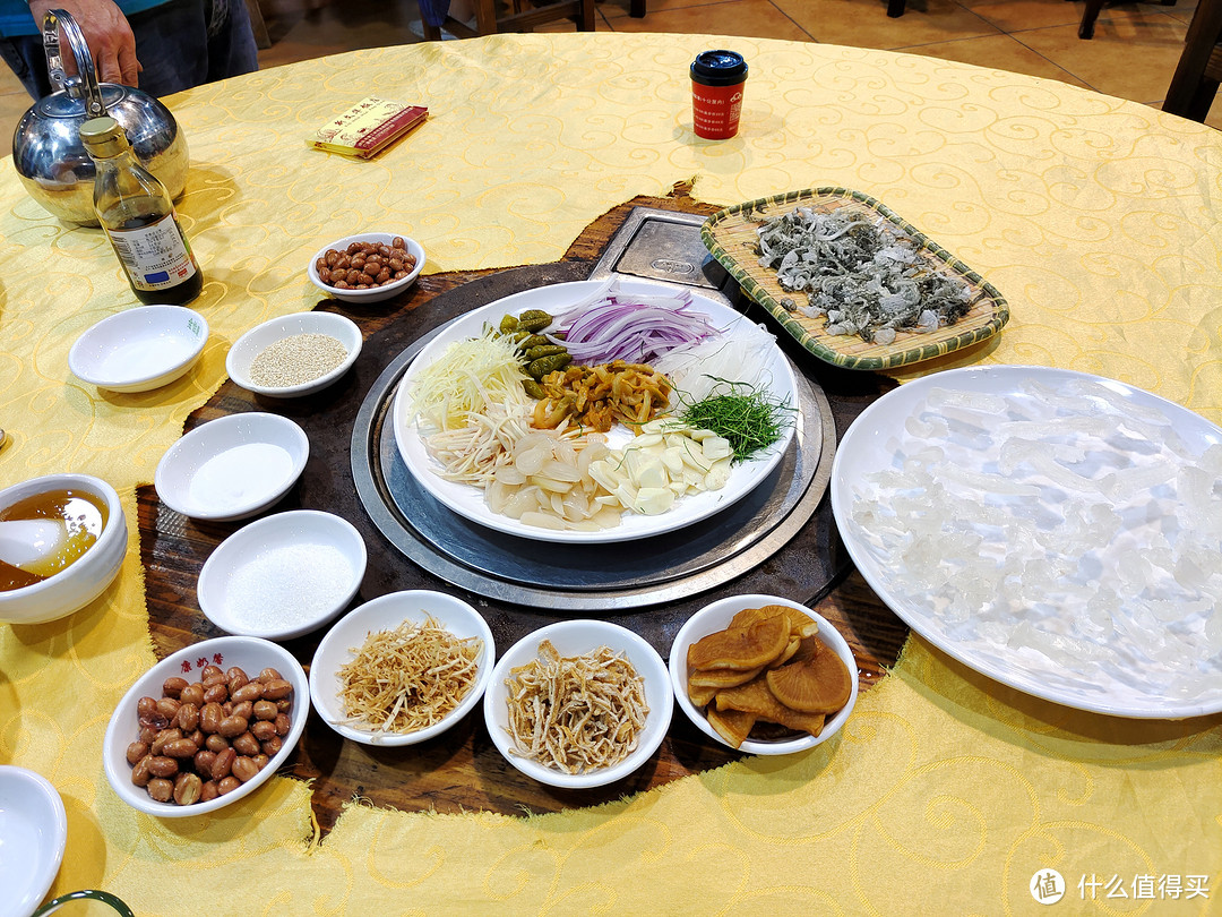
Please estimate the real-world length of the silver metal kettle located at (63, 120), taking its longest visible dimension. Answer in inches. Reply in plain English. The physical length of the silver metal kettle located at (63, 120) comes to roughly 8.3 inches.
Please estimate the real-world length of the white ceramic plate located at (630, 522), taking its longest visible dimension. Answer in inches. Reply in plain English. The physical length of the white ceramic plate located at (630, 522) comes to roughly 11.3 inches.
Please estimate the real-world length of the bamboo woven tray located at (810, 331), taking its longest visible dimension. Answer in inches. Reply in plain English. The physical length of the bamboo woven tray located at (810, 331) comes to roughly 10.5 inches.
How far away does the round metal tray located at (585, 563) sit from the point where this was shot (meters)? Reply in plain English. The estimated depth of the round metal tray located at (585, 563) from the camera is 0.623 meters.
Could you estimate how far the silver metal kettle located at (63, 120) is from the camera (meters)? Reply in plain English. From the viewpoint of this photo, the silver metal kettle located at (63, 120) is 0.860 meters away.
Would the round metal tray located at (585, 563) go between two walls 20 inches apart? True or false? True.
